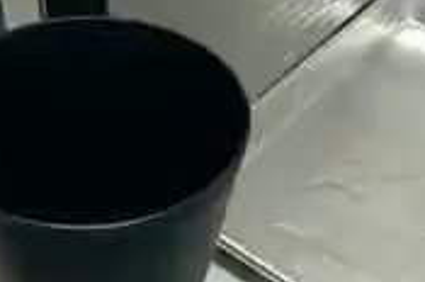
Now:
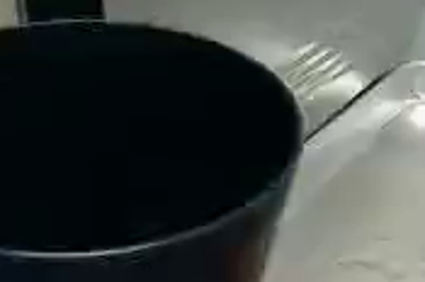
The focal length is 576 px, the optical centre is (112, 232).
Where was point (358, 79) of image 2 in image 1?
[352, 1]
